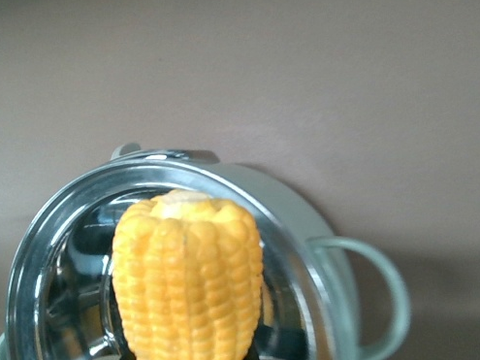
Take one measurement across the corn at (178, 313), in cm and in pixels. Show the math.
Real size ≈ 4.6 cm
Edges: (120, 313), (260, 313)
Apparent size = 260 − 120 = 140 px
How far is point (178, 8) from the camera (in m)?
0.36
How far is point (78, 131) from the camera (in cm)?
40.9
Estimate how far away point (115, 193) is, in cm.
22.1
